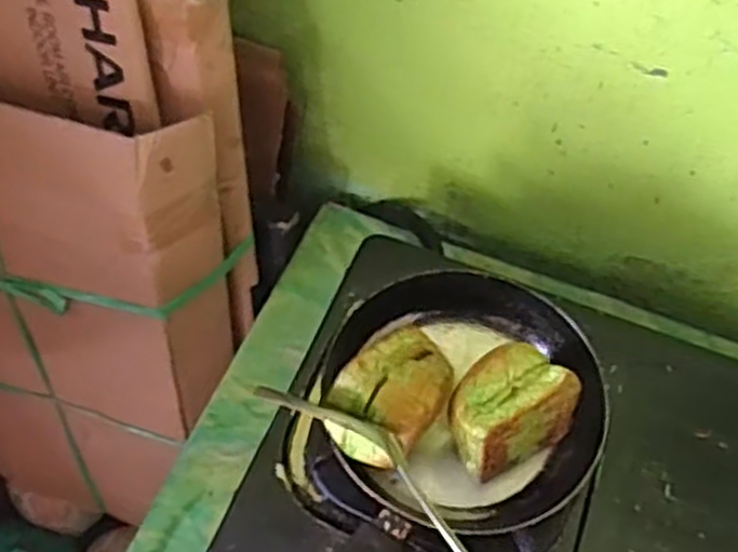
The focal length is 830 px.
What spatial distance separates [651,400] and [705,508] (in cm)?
9.6

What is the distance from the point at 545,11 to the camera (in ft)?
2.20

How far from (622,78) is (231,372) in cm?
45.3

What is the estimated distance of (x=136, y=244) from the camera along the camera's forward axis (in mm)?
720

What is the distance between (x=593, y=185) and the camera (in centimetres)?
79.9

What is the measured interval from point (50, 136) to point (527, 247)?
0.48 meters

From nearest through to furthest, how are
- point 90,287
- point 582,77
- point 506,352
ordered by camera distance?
point 506,352, point 582,77, point 90,287

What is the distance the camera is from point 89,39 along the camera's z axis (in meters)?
0.65

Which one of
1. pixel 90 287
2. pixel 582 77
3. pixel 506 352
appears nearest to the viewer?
pixel 506 352

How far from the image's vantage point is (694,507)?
2.135 feet

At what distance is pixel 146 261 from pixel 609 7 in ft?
1.43

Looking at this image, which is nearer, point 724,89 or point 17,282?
point 724,89

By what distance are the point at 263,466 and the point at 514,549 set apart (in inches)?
8.08

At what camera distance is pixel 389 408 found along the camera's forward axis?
0.57m

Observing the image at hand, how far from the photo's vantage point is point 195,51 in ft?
2.18

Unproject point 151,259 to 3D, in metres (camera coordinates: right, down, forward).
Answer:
(-0.188, -0.014, 0.729)

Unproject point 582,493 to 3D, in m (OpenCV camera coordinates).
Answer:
(0.169, 0.172, 0.652)

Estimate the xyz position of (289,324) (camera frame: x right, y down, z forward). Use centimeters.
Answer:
(-8.0, 4.9, 83.5)

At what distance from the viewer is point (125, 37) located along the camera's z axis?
2.083 ft

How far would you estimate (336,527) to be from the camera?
2.070 feet

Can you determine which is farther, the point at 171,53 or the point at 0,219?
the point at 0,219

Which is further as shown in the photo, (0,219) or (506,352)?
(0,219)

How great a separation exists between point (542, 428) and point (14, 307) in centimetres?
54.2
